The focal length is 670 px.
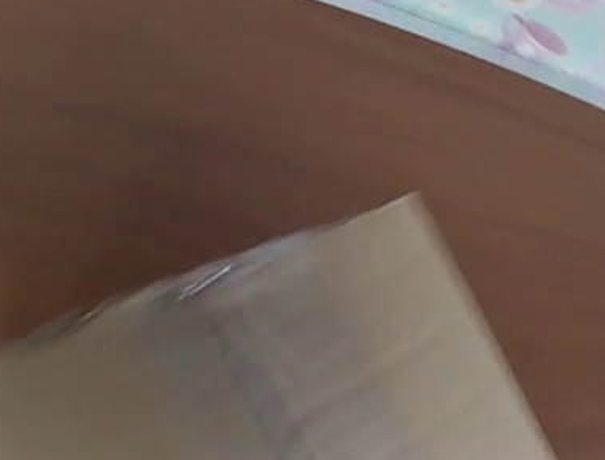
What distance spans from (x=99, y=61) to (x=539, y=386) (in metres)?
0.32

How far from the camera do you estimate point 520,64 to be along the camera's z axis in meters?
0.51

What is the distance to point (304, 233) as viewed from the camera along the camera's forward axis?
35.6 centimetres

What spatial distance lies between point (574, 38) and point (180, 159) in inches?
13.26

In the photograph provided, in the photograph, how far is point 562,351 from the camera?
404 mm

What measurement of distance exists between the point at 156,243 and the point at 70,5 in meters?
0.15

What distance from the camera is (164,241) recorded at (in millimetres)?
329

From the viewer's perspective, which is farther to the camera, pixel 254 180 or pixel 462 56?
pixel 462 56

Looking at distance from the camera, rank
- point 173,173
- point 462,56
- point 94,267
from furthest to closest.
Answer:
point 462,56
point 173,173
point 94,267

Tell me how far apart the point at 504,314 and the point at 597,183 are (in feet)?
0.51

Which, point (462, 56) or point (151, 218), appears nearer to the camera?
point (151, 218)

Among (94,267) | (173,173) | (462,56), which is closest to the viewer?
(94,267)

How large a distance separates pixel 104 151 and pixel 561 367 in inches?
11.91

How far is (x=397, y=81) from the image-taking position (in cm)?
42.4

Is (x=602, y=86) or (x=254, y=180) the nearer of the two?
(x=254, y=180)

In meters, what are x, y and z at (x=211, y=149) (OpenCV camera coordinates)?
(-0.049, -0.042, 0.355)

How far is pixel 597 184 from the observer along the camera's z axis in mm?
472

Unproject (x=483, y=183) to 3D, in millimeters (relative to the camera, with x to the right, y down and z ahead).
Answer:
(116, -30, 423)

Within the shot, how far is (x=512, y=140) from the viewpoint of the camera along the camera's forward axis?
17.63 inches

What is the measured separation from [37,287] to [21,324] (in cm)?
1.9

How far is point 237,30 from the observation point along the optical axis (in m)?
0.39

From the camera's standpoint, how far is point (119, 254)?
1.041 feet

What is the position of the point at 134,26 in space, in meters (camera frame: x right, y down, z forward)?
(-0.098, -0.115, 0.361)
